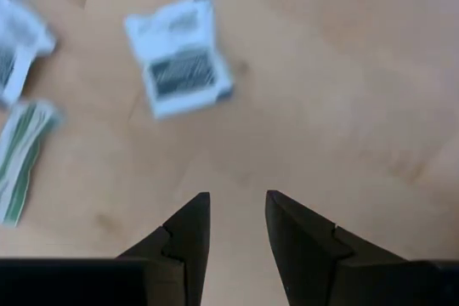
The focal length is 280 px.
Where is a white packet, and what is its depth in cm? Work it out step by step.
Position in the image: (187, 76)
Opposite edges: (142, 68), (217, 47)
Span in pixels = sqrt((217 - 142)^2 + (68 - 47)^2) = 78 px
Actual span: about 4.3 cm
Distance from the camera = focal length * actual span / span in pixels = 280 * 4.3 / 78 = 15.4 cm
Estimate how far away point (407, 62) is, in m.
0.15
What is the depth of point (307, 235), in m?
0.07
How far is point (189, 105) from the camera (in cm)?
15.6
